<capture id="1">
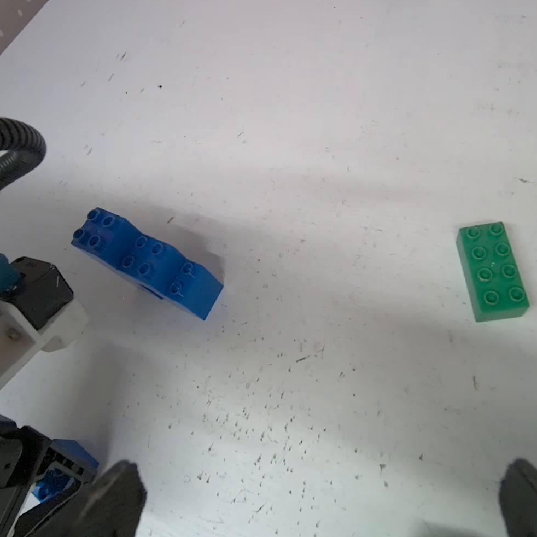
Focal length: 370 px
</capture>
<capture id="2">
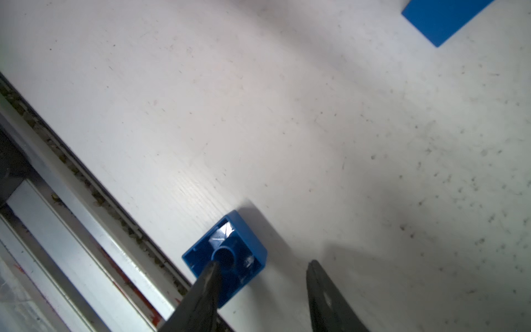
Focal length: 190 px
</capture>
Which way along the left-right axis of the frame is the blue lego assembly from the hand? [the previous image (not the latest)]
Left
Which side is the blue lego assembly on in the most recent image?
Right
